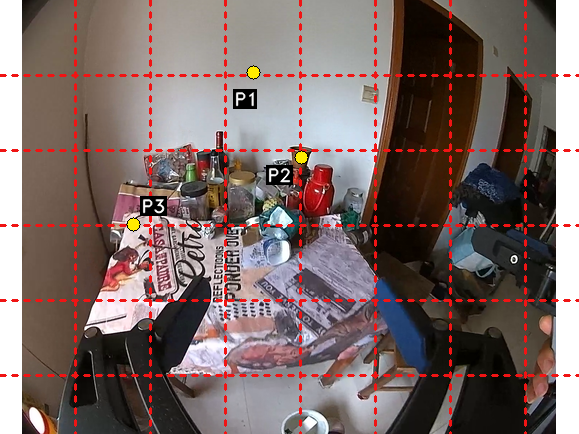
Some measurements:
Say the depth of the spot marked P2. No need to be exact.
76 cm
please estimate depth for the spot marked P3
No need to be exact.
56 cm
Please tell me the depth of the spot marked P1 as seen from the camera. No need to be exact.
75 cm
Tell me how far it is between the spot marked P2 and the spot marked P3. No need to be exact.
61 cm
